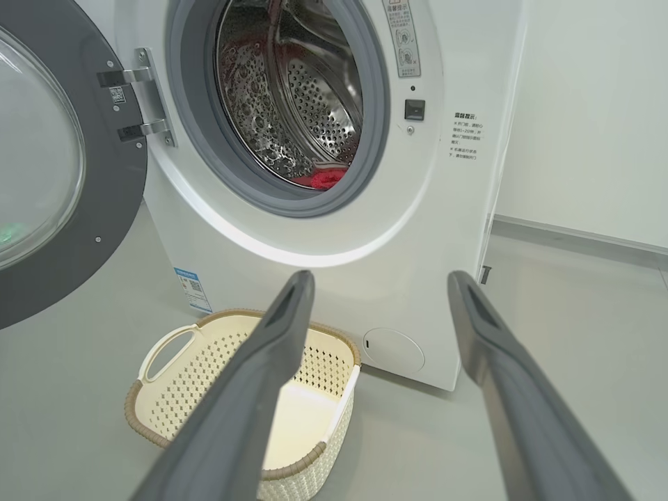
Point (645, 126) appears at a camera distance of 67.1 cm.
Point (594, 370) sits 57.8 cm from the camera.
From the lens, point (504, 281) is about 81.8 cm away.
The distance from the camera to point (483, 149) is 34.2 cm.
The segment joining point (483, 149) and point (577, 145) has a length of 60.2 cm.
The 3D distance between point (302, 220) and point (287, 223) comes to 2.9 cm.
